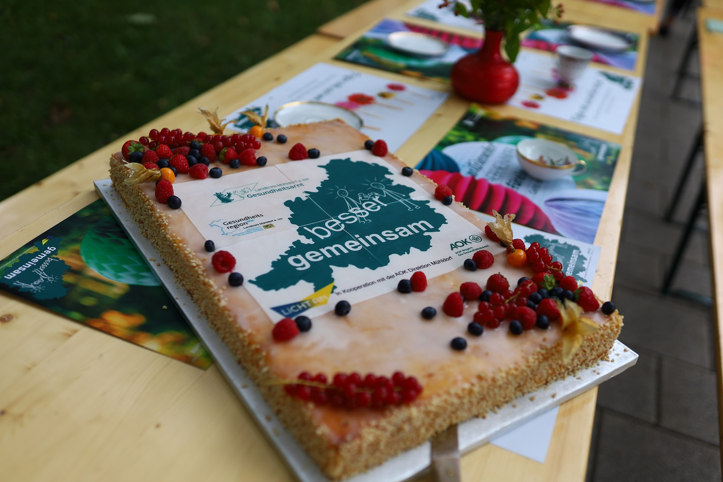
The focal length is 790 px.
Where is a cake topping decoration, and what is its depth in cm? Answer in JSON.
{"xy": [574, 328], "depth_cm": 70.7}
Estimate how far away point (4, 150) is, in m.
1.651
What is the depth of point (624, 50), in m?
1.533
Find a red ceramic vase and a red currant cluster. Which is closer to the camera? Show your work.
Red ceramic vase: pixel (486, 73), depth ≈ 122.1 cm
Red currant cluster: pixel (355, 390), depth ≈ 63.5 cm
Comparison: 63.5 < 122.1
Answer: red currant cluster
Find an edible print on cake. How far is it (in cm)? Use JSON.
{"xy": [339, 232], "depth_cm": 80.4}
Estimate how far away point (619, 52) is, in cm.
153.2
